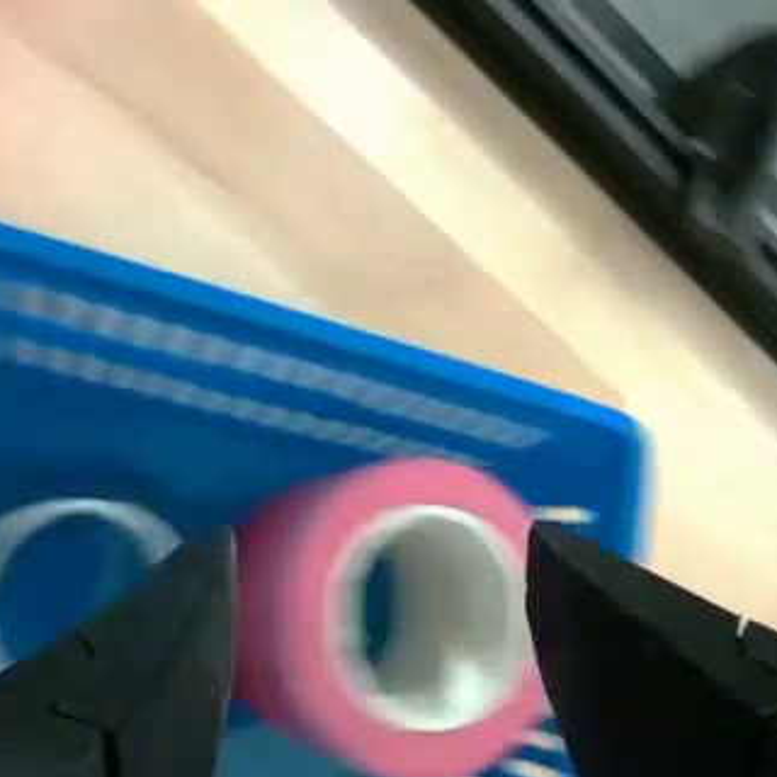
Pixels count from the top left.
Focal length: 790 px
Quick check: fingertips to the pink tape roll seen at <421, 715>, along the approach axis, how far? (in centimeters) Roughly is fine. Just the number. 3
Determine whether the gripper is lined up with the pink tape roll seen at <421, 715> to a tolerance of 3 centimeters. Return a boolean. False
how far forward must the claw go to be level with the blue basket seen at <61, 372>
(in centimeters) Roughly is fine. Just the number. 7
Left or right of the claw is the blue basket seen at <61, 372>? left
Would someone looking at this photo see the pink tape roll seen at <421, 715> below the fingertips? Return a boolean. True
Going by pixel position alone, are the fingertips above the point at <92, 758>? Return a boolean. True
